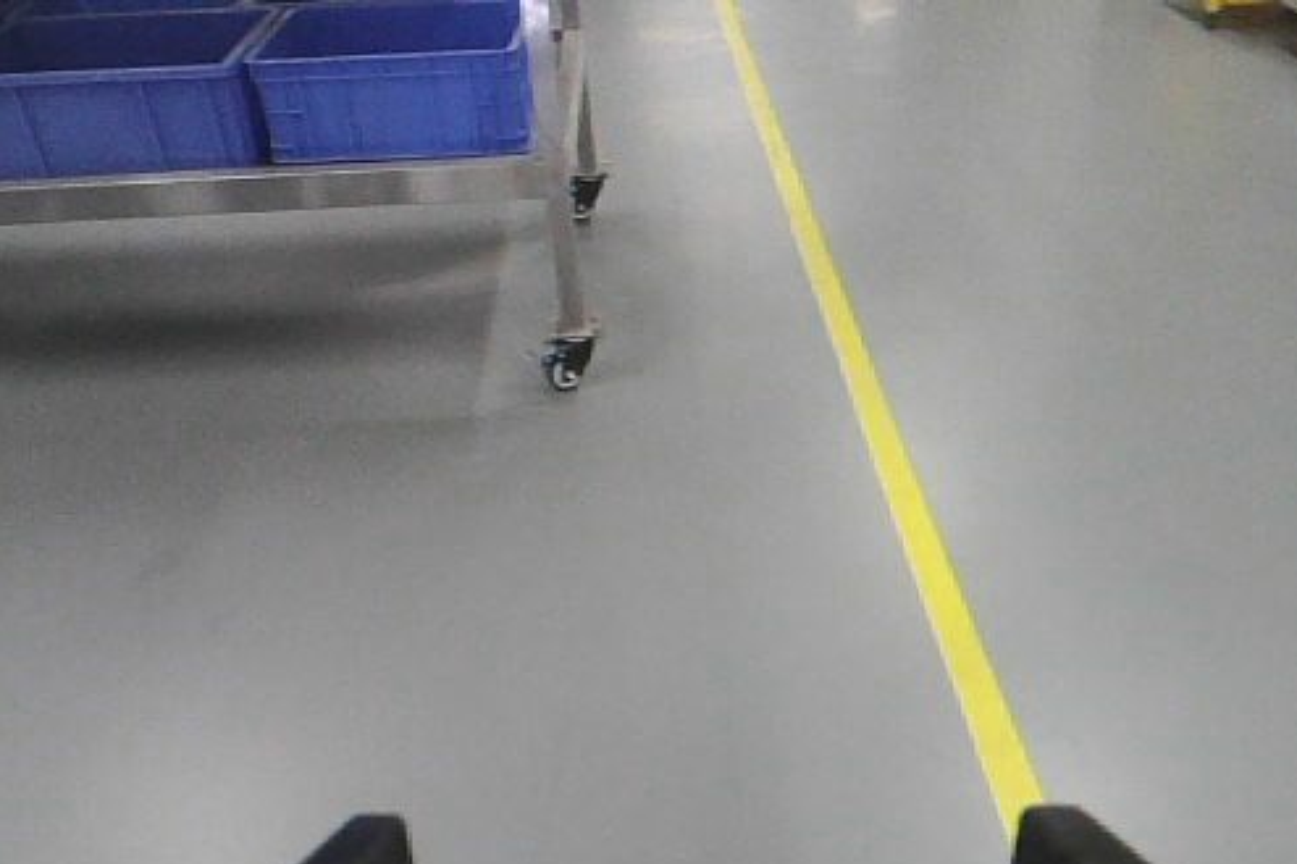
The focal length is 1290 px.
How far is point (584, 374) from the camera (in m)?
2.262
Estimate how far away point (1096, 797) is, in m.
1.450
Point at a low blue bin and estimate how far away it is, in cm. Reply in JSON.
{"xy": [361, 80], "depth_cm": 197.0}
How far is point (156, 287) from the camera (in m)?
2.602
